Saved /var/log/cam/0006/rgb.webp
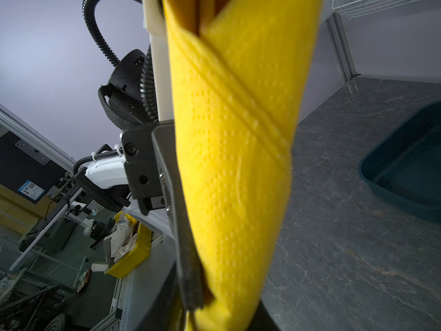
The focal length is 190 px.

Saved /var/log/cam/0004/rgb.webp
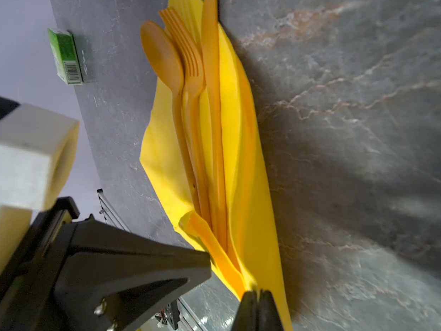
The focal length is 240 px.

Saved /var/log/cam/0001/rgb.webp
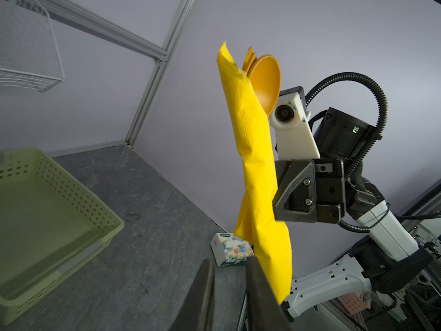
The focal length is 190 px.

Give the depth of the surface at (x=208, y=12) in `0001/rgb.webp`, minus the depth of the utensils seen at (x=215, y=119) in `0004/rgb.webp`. 51.5 centimetres.
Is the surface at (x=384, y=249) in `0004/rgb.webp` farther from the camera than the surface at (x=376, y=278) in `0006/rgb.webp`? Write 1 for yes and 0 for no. 0
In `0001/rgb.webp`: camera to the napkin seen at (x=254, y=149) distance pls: 13.3 centimetres.
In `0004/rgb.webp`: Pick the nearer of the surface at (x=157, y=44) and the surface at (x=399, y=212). The surface at (x=399, y=212).
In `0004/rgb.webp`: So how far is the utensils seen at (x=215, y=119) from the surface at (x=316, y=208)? 8.0 centimetres.
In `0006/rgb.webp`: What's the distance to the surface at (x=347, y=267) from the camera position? 40.2 centimetres.
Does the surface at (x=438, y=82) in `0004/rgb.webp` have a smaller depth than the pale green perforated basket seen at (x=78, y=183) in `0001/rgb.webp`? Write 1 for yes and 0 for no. 1
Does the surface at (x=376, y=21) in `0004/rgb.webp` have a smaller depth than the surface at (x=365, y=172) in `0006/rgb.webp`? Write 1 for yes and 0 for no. 1
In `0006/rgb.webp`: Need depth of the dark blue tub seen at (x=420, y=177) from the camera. 42.3 centimetres.
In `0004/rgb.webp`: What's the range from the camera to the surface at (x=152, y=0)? 19.0 centimetres.
